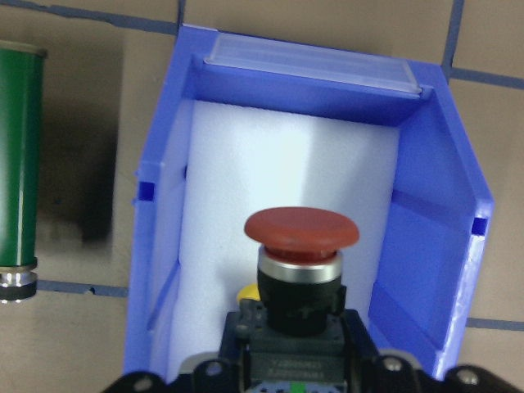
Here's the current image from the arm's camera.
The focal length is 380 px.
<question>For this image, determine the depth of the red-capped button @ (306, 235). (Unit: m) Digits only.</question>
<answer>0.132</answer>
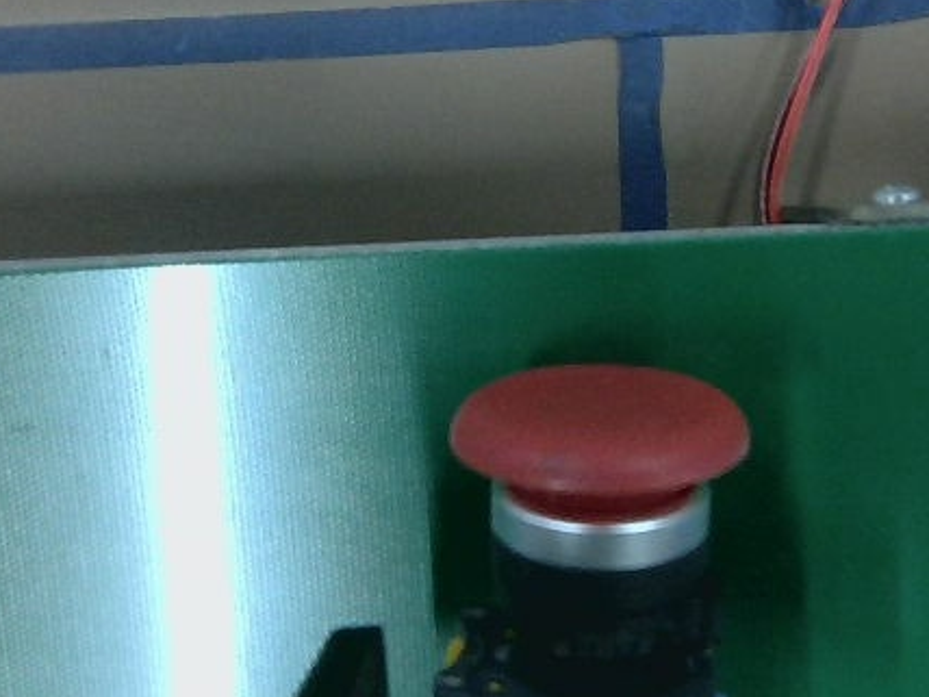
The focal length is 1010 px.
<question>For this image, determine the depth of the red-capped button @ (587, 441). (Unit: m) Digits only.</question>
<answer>0.135</answer>
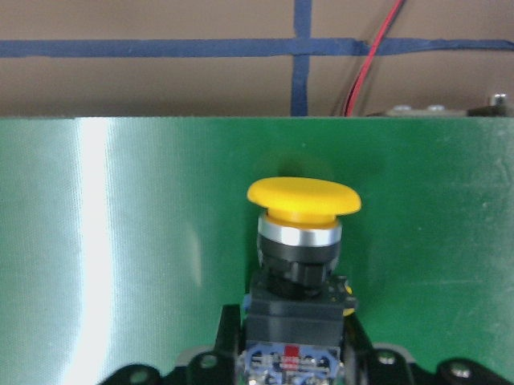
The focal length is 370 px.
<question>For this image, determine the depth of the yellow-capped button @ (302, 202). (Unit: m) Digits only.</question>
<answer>0.131</answer>
